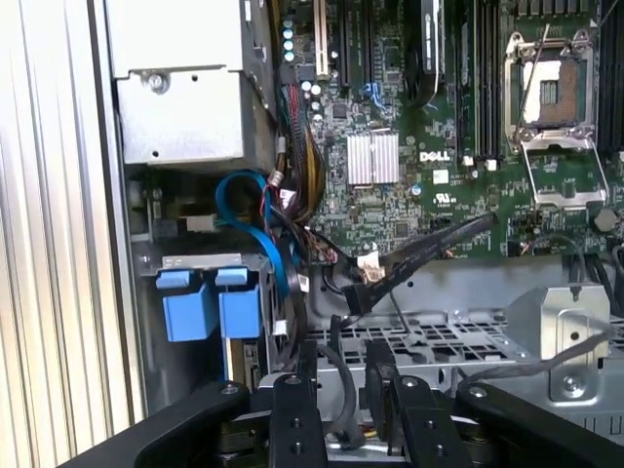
**How far is the spot at (393, 346) from the point at (439, 341)?**
39 mm

**Given the spot at (453, 358) and the spot at (430, 108), return the one farther from the camera.**
The spot at (430, 108)

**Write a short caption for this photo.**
A black gripper reaches into an open computer case with a green circuit board and bundled cables.

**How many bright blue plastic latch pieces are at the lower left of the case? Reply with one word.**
Two

**Quick one: depth of the point at (439, 341)?**
317 mm

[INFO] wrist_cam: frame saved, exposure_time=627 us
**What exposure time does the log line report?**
The log line reports an exposure time of 627 us.

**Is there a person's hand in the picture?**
No, there is no hand in view.

